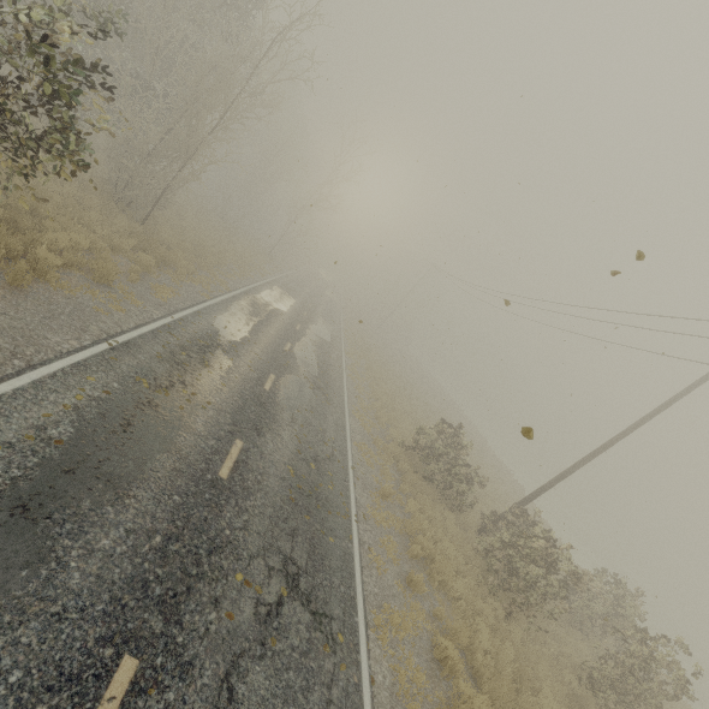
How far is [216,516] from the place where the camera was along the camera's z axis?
6.49m

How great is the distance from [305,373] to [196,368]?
6660mm

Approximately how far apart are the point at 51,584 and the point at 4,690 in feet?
3.24

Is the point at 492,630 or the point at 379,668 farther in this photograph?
the point at 492,630

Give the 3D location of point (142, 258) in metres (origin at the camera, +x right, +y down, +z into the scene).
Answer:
(-7.73, -3.46, 13.85)

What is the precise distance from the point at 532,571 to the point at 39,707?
12.0 meters

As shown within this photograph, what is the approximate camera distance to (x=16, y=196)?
10.7 m

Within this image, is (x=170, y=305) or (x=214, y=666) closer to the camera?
(x=214, y=666)

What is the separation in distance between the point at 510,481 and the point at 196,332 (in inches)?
1164

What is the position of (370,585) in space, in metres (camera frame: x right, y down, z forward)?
(0.35, 5.12, 8.37)

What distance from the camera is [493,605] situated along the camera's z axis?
11.2 metres

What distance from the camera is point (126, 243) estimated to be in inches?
543

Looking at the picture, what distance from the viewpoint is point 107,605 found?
426 centimetres

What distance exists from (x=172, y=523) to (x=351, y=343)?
89.8 ft

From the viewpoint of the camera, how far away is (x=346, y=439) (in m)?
14.0

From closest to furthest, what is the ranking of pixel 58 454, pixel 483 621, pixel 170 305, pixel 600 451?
1. pixel 58 454
2. pixel 483 621
3. pixel 170 305
4. pixel 600 451

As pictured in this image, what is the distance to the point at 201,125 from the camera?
16.9 meters

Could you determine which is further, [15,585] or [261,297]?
[261,297]

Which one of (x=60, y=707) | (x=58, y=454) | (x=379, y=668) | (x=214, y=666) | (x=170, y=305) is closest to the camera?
(x=60, y=707)
